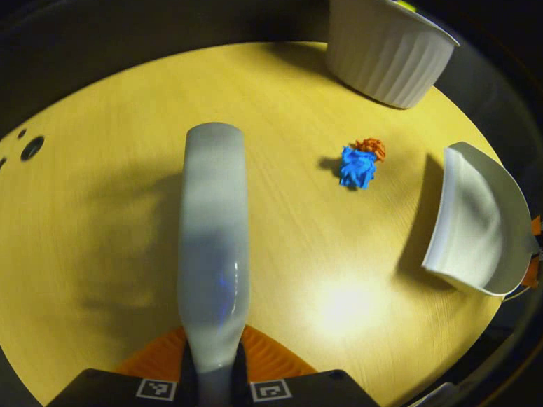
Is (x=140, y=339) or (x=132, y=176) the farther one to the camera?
(x=132, y=176)

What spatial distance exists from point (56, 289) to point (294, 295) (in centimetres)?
21.5

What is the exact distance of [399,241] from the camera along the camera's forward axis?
0.195m

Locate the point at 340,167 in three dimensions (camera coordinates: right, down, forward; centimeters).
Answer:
(7.0, -4.0, 21.3)

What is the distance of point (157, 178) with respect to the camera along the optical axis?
0.591 ft

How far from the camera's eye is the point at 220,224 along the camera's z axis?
0.348 feet

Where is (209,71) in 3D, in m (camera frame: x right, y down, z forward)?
(-0.073, -0.219, 0.265)

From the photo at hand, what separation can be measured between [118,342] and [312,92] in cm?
38.3

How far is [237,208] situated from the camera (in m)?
0.115

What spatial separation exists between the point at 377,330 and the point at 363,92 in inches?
13.76

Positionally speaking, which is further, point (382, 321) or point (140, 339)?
point (382, 321)

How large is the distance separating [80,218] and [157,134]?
124 millimetres

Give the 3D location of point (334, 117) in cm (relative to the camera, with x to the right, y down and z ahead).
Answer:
(8.3, -11.9, 25.2)

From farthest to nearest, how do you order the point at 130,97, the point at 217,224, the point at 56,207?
the point at 130,97, the point at 56,207, the point at 217,224

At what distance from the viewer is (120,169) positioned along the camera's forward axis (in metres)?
0.176

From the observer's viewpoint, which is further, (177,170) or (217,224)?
(177,170)

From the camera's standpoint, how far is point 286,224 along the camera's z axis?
0.603 feet

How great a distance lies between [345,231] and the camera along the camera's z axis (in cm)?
19.0

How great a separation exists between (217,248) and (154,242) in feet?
0.293

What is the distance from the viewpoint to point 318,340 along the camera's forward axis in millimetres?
150

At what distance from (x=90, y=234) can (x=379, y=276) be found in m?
0.263

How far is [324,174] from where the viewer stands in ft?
0.692

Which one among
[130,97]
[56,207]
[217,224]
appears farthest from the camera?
[130,97]
